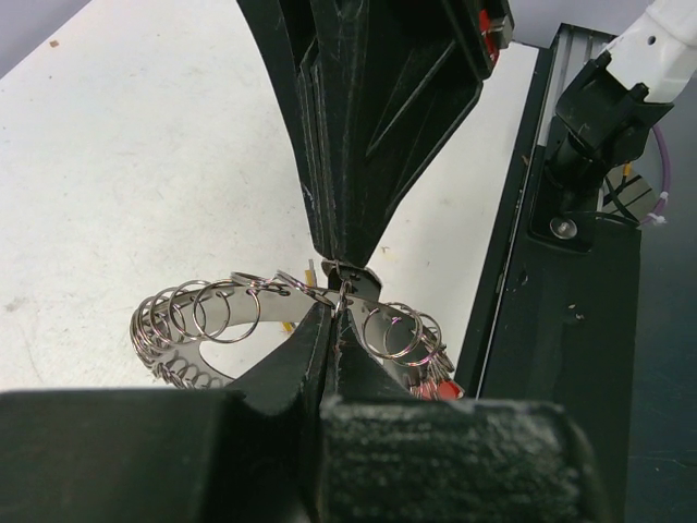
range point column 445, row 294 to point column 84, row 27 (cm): 67.4
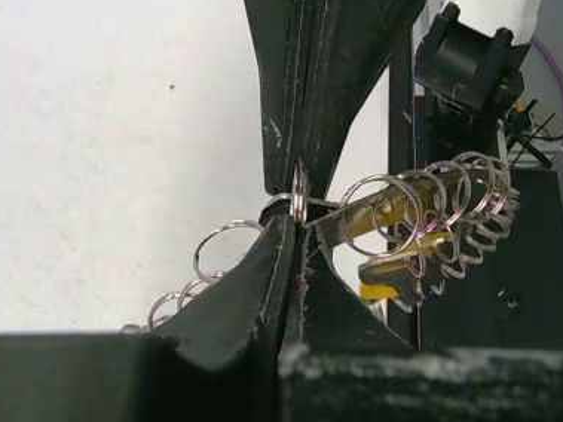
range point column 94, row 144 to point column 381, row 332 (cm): 57.9
